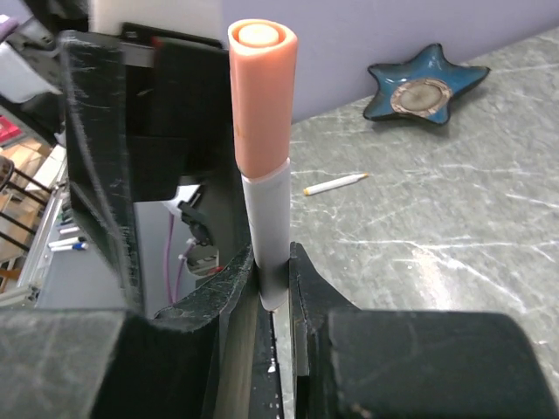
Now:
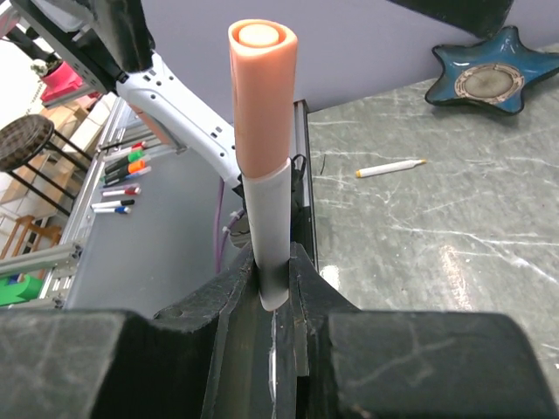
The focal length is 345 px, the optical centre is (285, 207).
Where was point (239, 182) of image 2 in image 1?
[183, 211]
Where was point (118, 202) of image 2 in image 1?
[75, 239]
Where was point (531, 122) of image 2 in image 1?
[460, 131]
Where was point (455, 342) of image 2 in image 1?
on the gripper
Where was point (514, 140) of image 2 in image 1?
[446, 149]
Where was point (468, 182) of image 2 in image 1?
[407, 192]
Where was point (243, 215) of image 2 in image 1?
[197, 243]
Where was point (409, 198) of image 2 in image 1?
[354, 212]
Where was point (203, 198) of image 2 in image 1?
[159, 228]
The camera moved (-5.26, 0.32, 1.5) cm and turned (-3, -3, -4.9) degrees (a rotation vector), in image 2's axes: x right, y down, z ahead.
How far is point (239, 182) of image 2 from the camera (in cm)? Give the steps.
Match in image 1: (183, 211)
Lens distortion: small
With the camera's turn undone = (183, 211) rotated by (3, 3, 4.9) degrees = (203, 185)
Shift in x = 203 - 239 = -36 px
Pixels from centre = 203 - 285 = -82 px
Depth = (focal length × move right - pixels from centre × move ahead) / shift = (345 × (-5.26) - (-82) × 1.5) / (-36) = (-1814.7 - (-123)) / (-36) = -1691.7 / (-36) = 47.0 cm
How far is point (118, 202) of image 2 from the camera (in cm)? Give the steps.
Match in image 1: (75, 239)
Lens distortion: small
With the camera's turn undone = (75, 239) rotated by (3, 3, 4.9) degrees = (98, 203)
Shift in x = 98 - 118 = -20 px
Pixels from centre = 98 - 285 = -187 px
Depth = (focal length × move right - pixels from centre × move ahead) / shift = (345 × (-5.26) - (-187) × 1.5) / (-20) = (-1814.7 - (-280.5)) / (-20) = -1534.2 / (-20) = 76.7 cm
